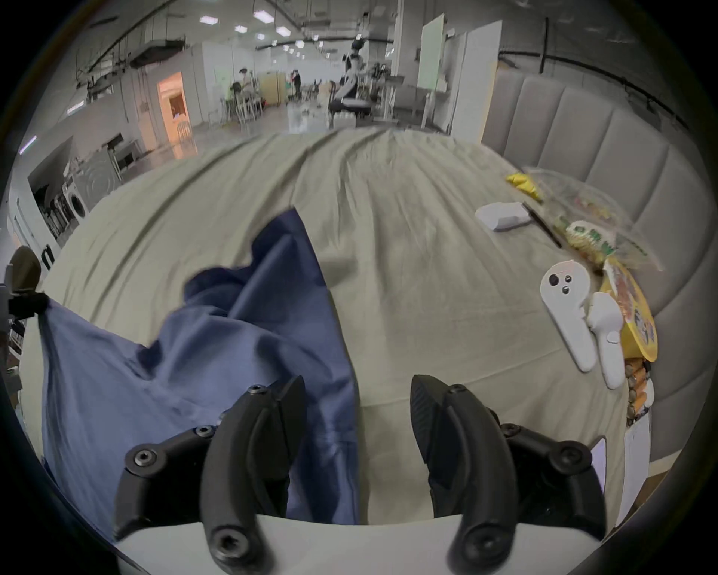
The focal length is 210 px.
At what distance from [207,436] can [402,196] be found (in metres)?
0.337

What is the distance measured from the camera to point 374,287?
19.5 cm

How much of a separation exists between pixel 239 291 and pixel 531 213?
0.460 metres

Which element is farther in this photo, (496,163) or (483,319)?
(496,163)

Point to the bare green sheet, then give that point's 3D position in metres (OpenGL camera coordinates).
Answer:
(407, 252), at (0.052, 0.039, -0.225)

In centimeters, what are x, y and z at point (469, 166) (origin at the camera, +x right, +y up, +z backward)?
(26.8, 29.7, -41.8)

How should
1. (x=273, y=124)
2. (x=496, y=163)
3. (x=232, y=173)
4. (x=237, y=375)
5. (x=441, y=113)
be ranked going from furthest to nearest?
(x=273, y=124) > (x=441, y=113) > (x=496, y=163) > (x=232, y=173) > (x=237, y=375)

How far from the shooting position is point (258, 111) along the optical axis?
379.8 cm

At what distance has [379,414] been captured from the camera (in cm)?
13.1

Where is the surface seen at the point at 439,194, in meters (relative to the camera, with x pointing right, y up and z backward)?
(0.132, 0.152, -0.309)

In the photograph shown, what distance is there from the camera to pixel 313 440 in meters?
0.150

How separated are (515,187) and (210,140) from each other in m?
4.949

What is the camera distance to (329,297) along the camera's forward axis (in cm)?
18.6

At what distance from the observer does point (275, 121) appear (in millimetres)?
3167

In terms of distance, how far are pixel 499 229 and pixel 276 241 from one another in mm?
298

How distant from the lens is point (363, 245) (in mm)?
228

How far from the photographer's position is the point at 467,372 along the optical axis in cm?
14.9

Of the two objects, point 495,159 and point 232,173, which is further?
point 495,159
